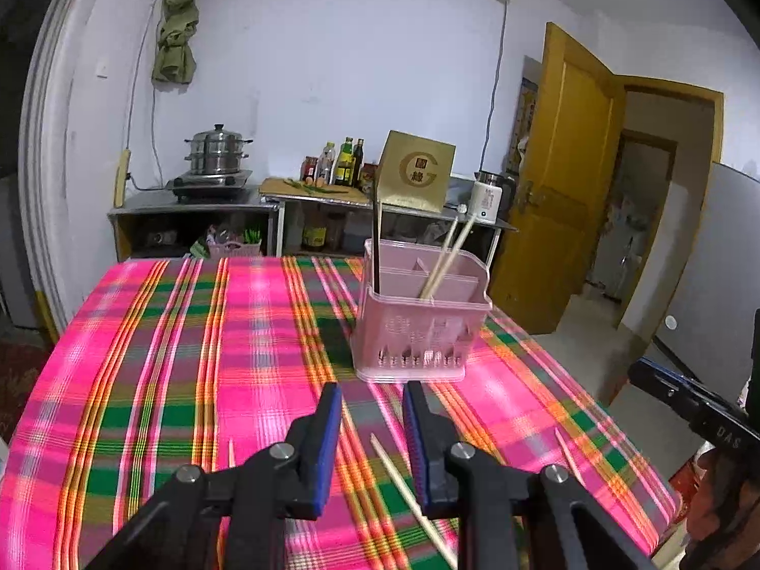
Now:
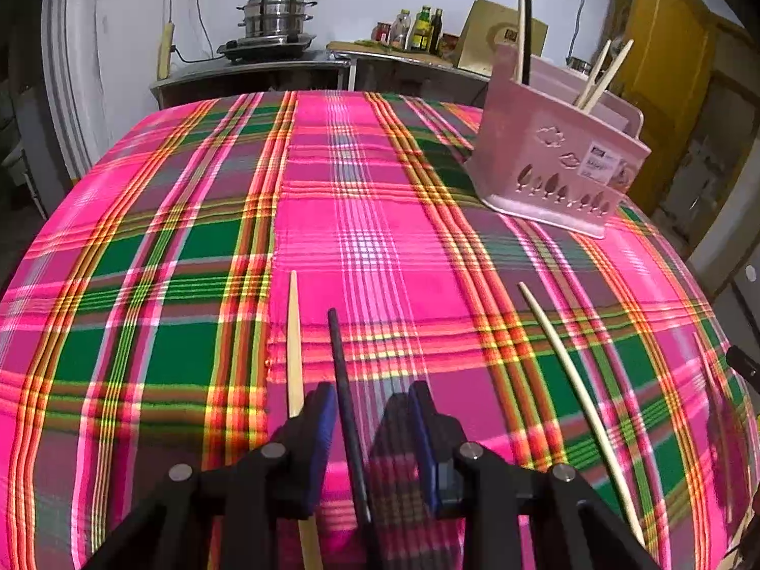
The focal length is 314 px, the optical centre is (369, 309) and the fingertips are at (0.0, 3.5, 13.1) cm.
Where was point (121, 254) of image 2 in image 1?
[118, 418]
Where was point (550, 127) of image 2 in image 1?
[397, 317]
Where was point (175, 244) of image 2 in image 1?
[156, 416]
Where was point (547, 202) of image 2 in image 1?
[407, 366]
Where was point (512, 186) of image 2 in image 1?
[375, 361]
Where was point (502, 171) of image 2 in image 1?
[368, 352]
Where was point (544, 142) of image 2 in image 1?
[393, 329]
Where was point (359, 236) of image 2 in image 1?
[267, 414]
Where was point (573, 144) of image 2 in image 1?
[417, 325]
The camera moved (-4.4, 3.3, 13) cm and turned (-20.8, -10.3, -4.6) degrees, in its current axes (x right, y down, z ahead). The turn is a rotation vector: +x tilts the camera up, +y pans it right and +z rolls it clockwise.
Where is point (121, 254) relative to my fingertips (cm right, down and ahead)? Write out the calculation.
Same point in image 1: (118, 418)
Lens distortion: too large to triangulate
Estimated depth ≈ 16.3 cm
Right of the camera ≈ -17.1 cm
Down from the camera ≈ -3.8 cm
From the fingertips = (right, down, depth) - fingertips = (-17.1, -3.8, 16.3) - (0.0, 3.5, 13.1) = (-17.1, -7.3, 3.2) cm
If I closed now, would that point be between the fingertips? no
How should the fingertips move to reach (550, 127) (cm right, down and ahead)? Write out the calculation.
Same point in image 1: (397, 317)
Lens distortion: too large to triangulate
Estimated depth ≈ 17.4 cm
Right of the camera ≈ 13.3 cm
Down from the camera ≈ -13.5 cm
From the fingertips = (right, down, depth) - fingertips = (13.3, -13.5, 17.4) - (0.0, 3.5, 13.1) = (13.3, -17.0, 4.3) cm
If I closed now, would that point be between the fingertips? no
